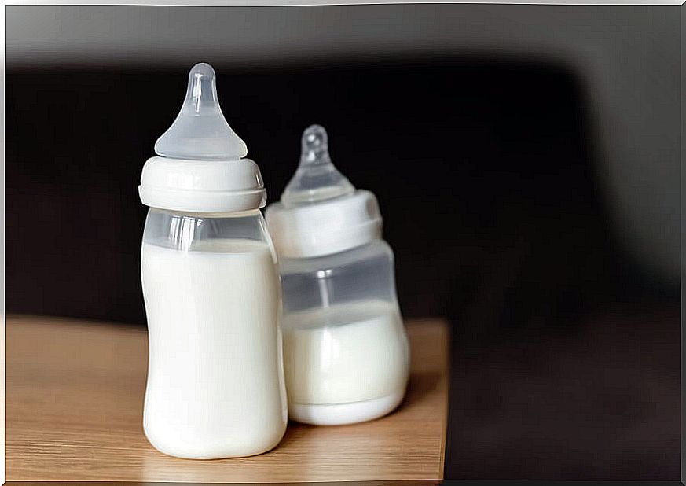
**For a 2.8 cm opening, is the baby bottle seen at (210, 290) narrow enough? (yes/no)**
No

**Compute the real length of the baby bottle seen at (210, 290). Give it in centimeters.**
Around 18.3 cm, longest side.

